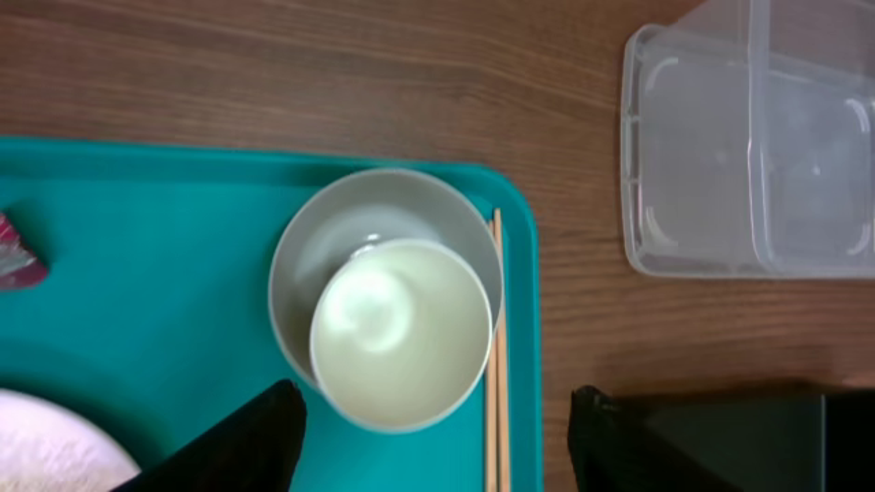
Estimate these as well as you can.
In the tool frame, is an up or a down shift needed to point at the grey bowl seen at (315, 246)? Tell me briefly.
You'd move down.
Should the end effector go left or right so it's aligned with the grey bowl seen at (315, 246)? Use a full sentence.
In the photo, the grey bowl seen at (315, 246) is found to the left of the gripper.
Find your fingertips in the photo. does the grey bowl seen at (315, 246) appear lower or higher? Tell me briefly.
In the photo, the grey bowl seen at (315, 246) appears higher than the fingertips.
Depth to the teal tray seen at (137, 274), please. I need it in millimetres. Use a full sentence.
From the viewpoint of this photo, the teal tray seen at (137, 274) is 227 millimetres away.
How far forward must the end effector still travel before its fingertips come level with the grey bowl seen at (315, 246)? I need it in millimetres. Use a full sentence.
The forward offset of the grey bowl seen at (315, 246) from the gripper's fingertips along the approach axis is 134 millimetres.
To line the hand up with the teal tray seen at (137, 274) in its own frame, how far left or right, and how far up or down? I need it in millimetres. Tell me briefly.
It's 155 millimetres left and 40 millimetres down.
